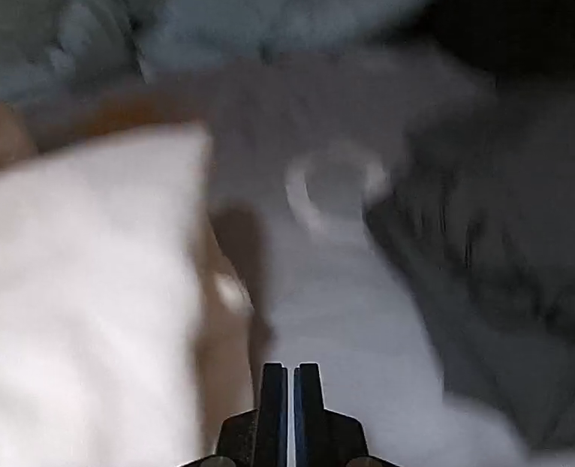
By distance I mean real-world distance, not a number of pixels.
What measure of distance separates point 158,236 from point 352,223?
14.6cm

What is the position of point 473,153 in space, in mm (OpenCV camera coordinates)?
(108, -48, 256)

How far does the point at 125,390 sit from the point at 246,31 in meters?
0.51

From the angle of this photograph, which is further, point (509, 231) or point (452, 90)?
point (452, 90)

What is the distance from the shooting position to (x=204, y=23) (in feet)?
1.78

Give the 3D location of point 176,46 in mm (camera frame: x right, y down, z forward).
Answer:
(-140, -238, 548)

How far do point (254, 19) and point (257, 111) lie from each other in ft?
0.64

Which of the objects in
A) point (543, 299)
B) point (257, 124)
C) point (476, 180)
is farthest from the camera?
point (257, 124)

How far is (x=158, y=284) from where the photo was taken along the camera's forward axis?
152 millimetres

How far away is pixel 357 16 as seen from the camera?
0.53 meters

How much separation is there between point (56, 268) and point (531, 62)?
47.6cm

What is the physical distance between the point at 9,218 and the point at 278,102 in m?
0.30

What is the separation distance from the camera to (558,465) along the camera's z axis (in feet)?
0.48

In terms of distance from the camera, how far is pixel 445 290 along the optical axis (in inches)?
8.59

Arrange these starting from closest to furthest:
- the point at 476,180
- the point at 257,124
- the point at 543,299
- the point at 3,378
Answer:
the point at 3,378
the point at 543,299
the point at 476,180
the point at 257,124

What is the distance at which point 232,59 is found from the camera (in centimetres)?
53.7

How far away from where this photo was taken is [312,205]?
0.30 m

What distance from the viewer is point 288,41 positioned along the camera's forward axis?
1.793 feet

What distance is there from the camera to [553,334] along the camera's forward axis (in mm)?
167

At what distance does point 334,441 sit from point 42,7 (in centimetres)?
66.3

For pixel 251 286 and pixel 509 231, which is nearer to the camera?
pixel 509 231

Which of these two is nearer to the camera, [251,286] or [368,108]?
[251,286]

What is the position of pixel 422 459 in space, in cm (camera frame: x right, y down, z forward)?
(5.3, 8.8, 16.2)
